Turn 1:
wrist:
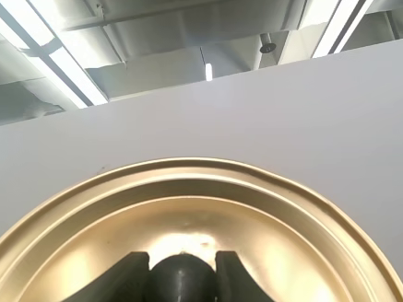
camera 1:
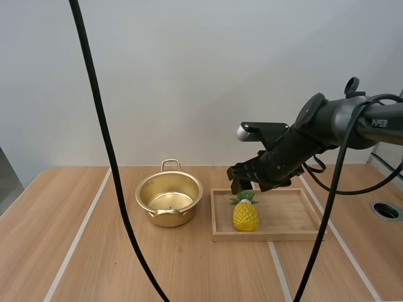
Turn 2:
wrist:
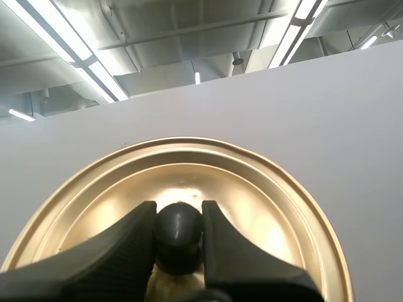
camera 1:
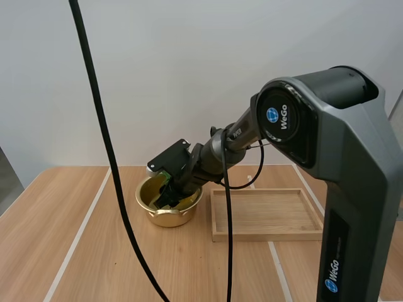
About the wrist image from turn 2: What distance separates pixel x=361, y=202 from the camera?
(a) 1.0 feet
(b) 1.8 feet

a

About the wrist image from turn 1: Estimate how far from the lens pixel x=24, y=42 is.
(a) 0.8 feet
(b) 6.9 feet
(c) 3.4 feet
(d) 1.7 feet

b

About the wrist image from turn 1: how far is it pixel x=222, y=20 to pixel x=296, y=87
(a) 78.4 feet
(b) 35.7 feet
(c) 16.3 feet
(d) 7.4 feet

d

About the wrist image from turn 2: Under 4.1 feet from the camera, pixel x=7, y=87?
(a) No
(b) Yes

a

